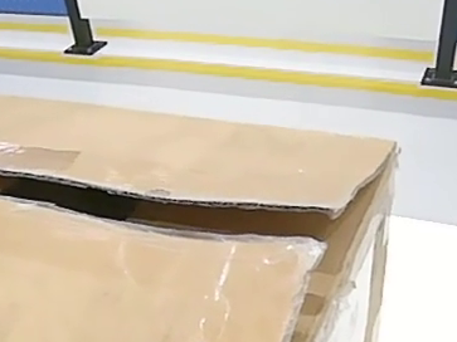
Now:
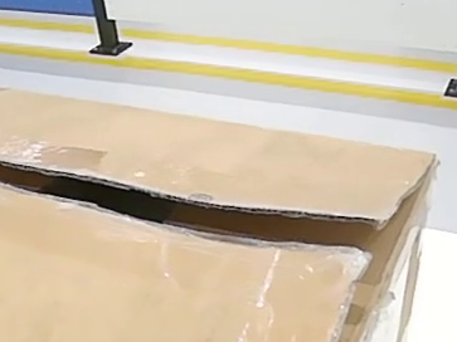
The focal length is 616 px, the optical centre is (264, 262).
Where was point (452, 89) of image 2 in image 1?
[428, 78]
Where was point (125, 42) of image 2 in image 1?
[99, 40]
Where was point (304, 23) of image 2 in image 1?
[279, 16]
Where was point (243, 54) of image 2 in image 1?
[220, 50]
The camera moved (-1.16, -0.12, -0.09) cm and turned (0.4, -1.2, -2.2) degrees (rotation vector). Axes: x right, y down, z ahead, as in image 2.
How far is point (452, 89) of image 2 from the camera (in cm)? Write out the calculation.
Match in image 1: (428, 78)
Lens distortion: small
With the camera's turn undone = (428, 78) rotated by (-0.4, 1.2, 2.2) degrees = (448, 88)
Shift in x = 448 − 452 = -4 px, too small to triangulate
Depth by eye ≈ 212.3 cm
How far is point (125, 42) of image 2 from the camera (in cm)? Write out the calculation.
Match in image 1: (99, 40)
Lens distortion: too large to triangulate
Depth by eye ≈ 251.9 cm
